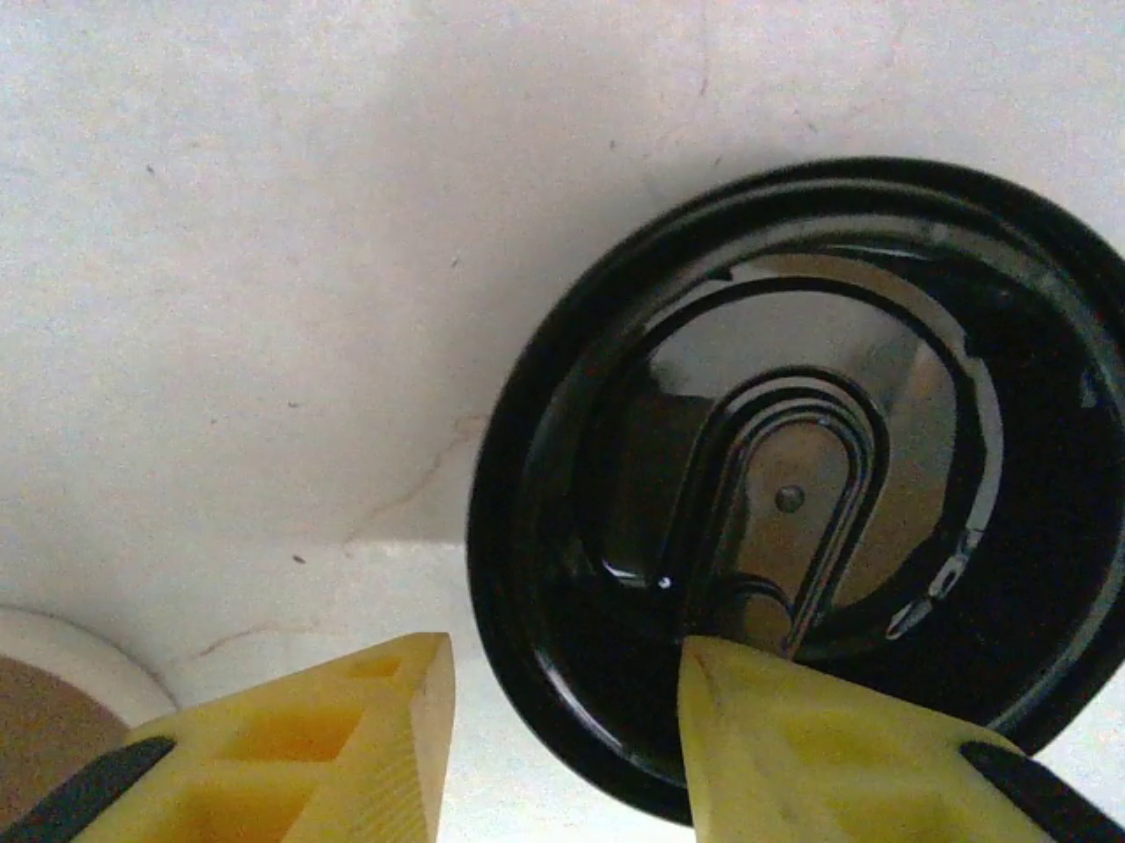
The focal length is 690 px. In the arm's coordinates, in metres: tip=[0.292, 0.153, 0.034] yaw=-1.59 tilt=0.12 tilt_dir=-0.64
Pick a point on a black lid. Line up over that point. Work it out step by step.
Black lid: pixel (811, 429)
Spot straight below the gripper: (568, 668)
Gap right in the picture ≈ 0.034 m
Gap up in the picture ≈ 0.030 m
Picture right, in the arm's axes = (cos(yaw), sin(yaw)) = (cos(-1.59), sin(-1.59)) = (-0.019, -1.000)
Picture up, in the arm's axes = (-sin(yaw), cos(yaw)) = (1.000, -0.019)
Move = gap right × picture right + gap up × picture up = 0.034 × (-0.019, -1.000) + 0.030 × (1.000, -0.019) = (0.029, -0.035) m
Goal = tip + move = (0.292, 0.153) + (0.029, -0.035) = (0.321, 0.118) m
Distance to move = √(0.029² + (-0.035)²) = 0.045 m
Lined up before the move (within 0.02 m)? 0.045 ≥ 0.02, so no
